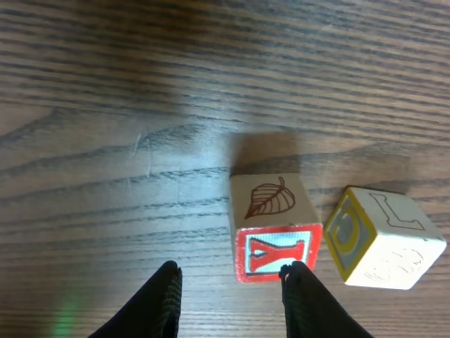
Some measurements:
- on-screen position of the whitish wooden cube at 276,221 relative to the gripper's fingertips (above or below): above
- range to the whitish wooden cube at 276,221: 103mm
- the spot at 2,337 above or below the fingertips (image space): below
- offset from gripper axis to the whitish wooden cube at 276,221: 17mm right; 12mm up
